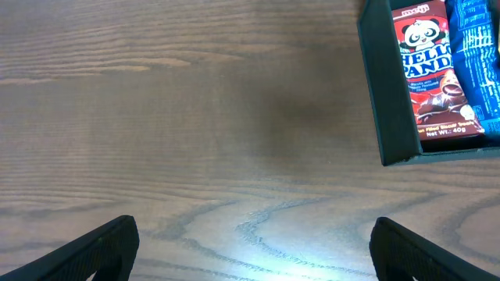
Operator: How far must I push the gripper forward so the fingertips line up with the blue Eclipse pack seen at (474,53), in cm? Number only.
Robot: 17.3
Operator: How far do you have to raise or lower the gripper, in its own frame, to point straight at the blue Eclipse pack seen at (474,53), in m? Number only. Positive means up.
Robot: 0.043
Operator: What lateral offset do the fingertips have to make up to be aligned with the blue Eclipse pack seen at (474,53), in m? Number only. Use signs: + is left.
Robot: -0.205
